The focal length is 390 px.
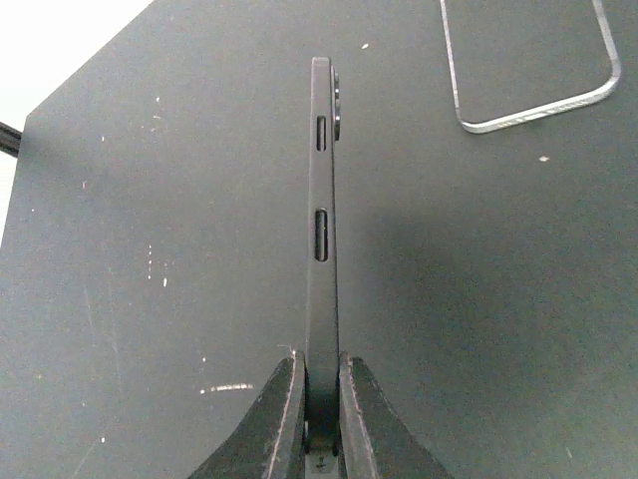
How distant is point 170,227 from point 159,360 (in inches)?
4.07

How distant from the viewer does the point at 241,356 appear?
0.235 meters

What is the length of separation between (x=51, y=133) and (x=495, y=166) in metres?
0.548

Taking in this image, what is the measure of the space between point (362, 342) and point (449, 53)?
173 millimetres

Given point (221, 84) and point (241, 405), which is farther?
point (221, 84)

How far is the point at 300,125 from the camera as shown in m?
0.275

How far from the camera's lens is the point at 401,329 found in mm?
193

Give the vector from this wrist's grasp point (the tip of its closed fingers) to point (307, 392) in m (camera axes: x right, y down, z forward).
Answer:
(-0.003, 0.000, -0.009)

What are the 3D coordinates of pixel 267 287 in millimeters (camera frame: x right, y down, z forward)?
(-32, 28, 243)

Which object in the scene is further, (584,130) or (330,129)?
(584,130)

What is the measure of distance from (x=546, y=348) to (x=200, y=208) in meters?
0.242

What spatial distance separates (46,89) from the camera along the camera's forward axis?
55.3 centimetres

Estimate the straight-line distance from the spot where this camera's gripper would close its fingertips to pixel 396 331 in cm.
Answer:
10.5

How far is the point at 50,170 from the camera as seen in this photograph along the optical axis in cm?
46.8

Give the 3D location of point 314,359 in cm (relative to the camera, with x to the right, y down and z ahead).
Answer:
(-0.1, 2.7, 8.9)

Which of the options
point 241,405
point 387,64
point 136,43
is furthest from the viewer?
point 136,43

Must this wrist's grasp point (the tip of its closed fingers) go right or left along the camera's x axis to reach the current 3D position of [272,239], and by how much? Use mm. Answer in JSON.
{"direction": "left", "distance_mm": 31}

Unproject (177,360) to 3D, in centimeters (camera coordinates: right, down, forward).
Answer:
(-9.5, 7.9, 26.0)

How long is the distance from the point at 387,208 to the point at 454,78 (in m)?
0.083

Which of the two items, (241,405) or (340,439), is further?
(241,405)

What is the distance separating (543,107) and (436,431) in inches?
6.29

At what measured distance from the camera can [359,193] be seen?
0.232 metres

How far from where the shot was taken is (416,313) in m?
0.192

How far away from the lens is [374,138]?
0.786 ft

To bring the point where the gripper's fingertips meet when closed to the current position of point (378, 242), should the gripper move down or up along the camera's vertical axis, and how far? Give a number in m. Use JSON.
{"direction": "up", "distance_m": 0.033}

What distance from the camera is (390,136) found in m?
0.234

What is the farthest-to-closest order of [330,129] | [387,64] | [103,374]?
[103,374], [387,64], [330,129]
